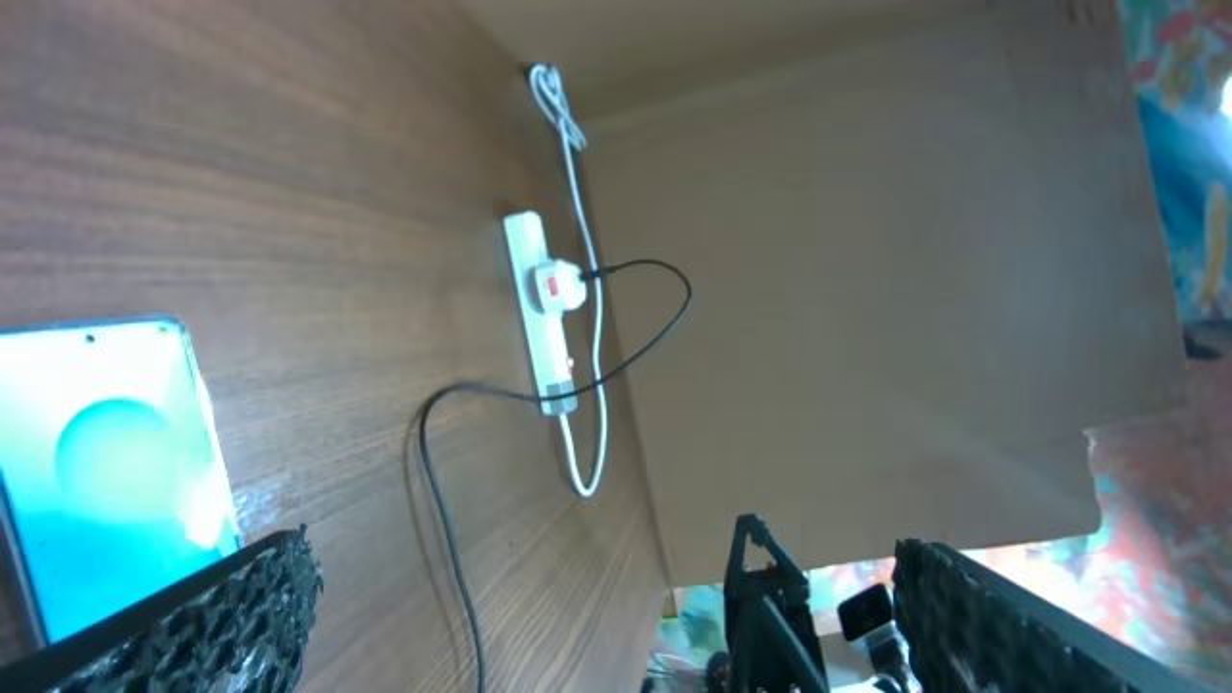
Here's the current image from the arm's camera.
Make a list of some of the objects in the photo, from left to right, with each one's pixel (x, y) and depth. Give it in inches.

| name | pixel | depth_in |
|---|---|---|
| light blue smartphone | [116, 491] | 8.1 |
| white power strip | [524, 231] | 24.2 |
| white power strip | [545, 83] | 31.7 |
| white plug | [559, 285] | 23.4 |

